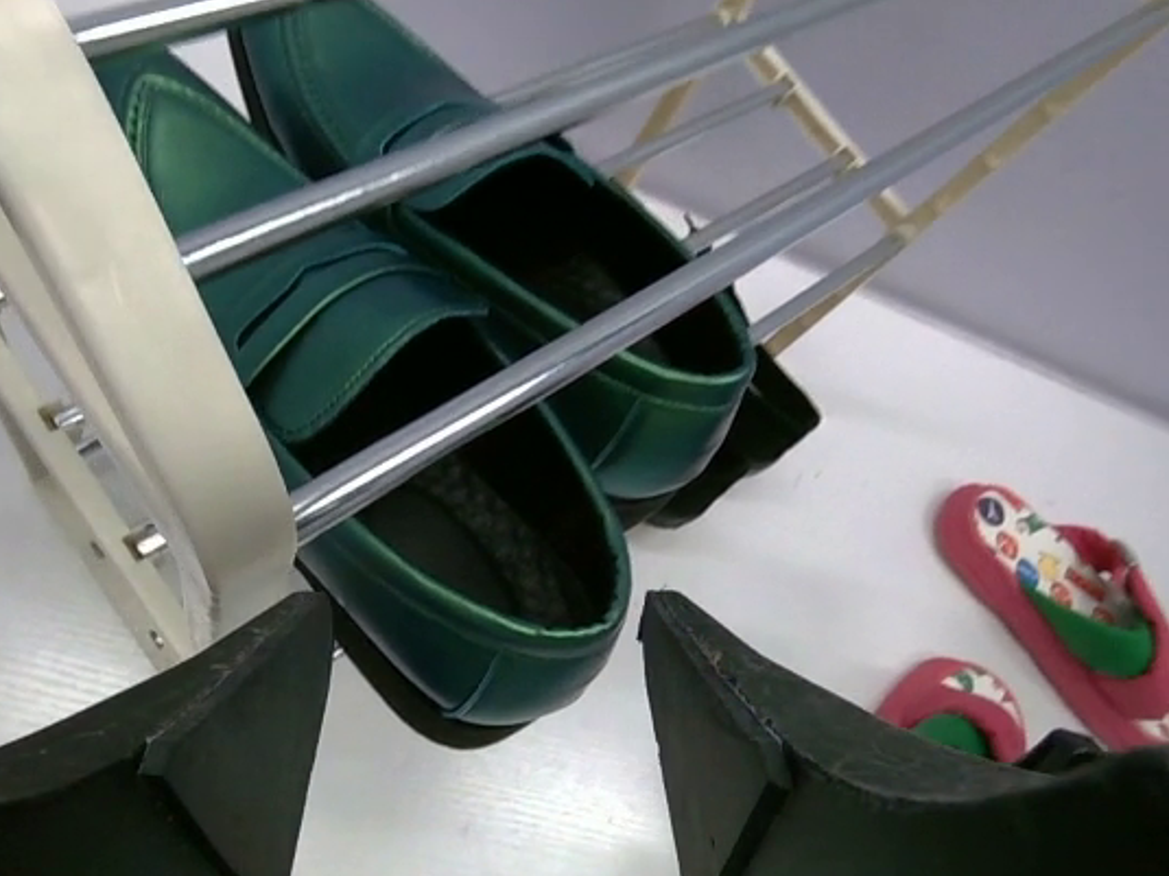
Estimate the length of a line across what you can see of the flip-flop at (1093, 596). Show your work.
Physical size ≈ 9.9 cm
Opposite edges: (1030, 650), (1135, 561)
Size in the image = √((1135 − 1030)² + (650 − 561)²) = 138 px
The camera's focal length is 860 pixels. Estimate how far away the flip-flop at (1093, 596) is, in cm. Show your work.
Depth = focal length × physical size / size in the image = 860 × 9.9 / 138 = 61.7 cm
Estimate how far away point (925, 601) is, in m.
0.65
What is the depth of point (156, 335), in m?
0.12
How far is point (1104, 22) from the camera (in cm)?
51.5
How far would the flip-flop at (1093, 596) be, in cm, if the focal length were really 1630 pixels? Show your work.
Depth = focal length × physical size / size in the image = 1630 × 9.9 / 138 = 116.9 cm
